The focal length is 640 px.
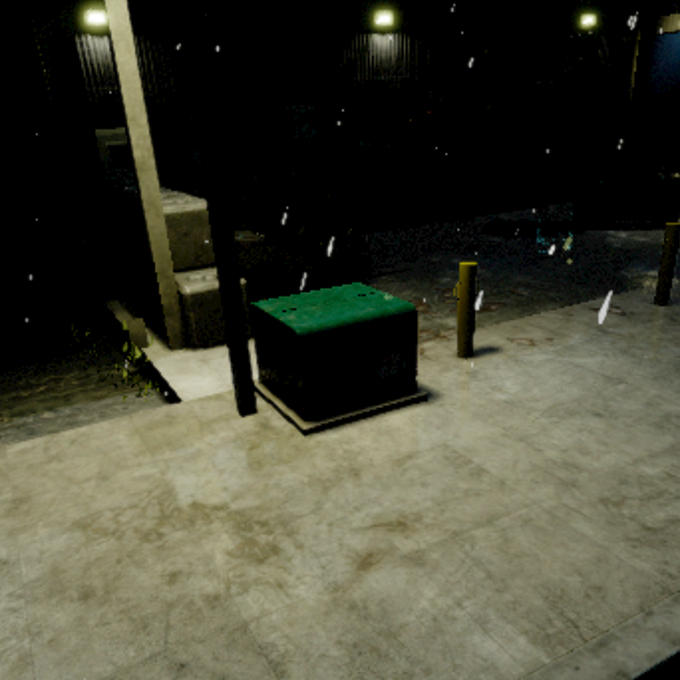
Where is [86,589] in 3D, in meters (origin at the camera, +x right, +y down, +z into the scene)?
(-1.79, 1.78, 4.34)

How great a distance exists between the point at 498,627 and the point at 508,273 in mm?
9719

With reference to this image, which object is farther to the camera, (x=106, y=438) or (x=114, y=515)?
(x=106, y=438)

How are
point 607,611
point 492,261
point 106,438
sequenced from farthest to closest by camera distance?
point 492,261 > point 106,438 > point 607,611

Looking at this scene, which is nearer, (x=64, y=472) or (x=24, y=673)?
(x=24, y=673)

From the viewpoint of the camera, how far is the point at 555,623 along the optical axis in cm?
376

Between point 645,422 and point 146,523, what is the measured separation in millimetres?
4794

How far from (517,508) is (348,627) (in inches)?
72.1

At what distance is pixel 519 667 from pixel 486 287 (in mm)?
8979

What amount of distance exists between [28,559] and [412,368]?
4057 millimetres

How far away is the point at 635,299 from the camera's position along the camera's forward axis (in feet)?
33.1

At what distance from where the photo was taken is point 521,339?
8.68 metres

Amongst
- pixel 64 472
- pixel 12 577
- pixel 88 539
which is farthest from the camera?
pixel 64 472

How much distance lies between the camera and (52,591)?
4347mm

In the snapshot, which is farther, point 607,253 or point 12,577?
point 607,253

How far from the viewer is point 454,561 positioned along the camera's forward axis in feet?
14.4

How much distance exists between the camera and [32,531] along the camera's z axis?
16.6ft

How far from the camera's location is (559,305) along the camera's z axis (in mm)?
10528

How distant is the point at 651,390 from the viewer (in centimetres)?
689

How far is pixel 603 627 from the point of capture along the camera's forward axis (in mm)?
3702

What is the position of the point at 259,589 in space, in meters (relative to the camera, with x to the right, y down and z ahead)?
(-0.56, 1.74, 4.23)

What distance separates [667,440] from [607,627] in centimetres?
269

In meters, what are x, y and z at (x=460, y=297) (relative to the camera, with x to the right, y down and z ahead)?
(1.48, -0.47, 7.90)
